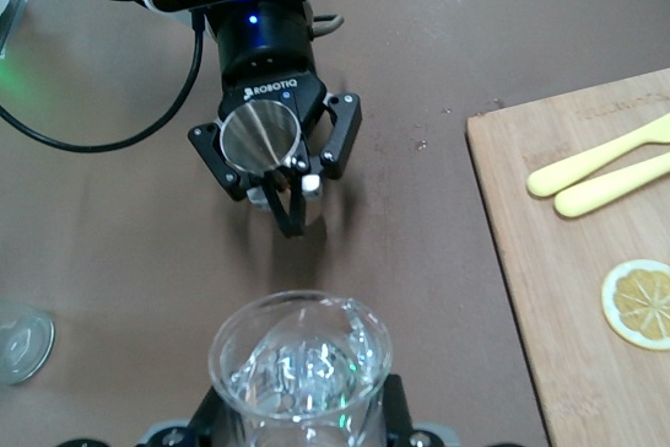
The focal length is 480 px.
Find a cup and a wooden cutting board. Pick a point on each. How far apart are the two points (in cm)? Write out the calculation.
Cup: pixel (300, 362), depth ~ 15.3 cm
Wooden cutting board: pixel (638, 418), depth ~ 28.2 cm
Difference in the image plane ~ 20.4 cm
Depth difference = 28.2 - 15.3 = 12.9 cm
Straight-line distance = sqrt(difference in the image plane**2 + depth difference**2) = sqrt(20.4**2 + 12.9**2) = 24.1 cm
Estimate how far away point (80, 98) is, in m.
0.59
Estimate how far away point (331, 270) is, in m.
0.40
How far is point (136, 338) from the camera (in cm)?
41.7
